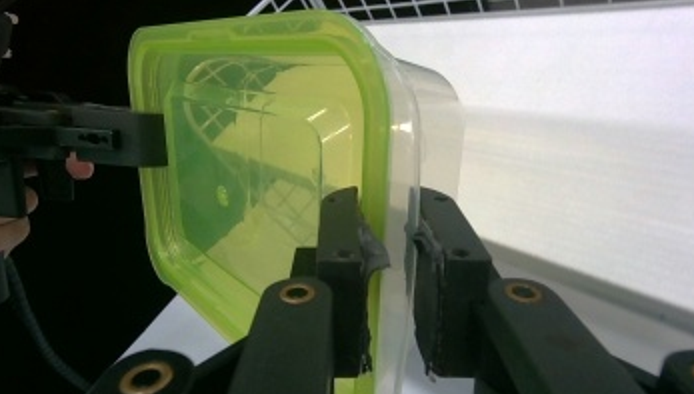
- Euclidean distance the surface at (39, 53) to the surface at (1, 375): 75.8 centimeters
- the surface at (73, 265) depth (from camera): 107.1 centimeters
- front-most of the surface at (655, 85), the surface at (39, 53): the surface at (655, 85)
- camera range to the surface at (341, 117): 15.3 centimeters
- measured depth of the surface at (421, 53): 28.2 centimeters
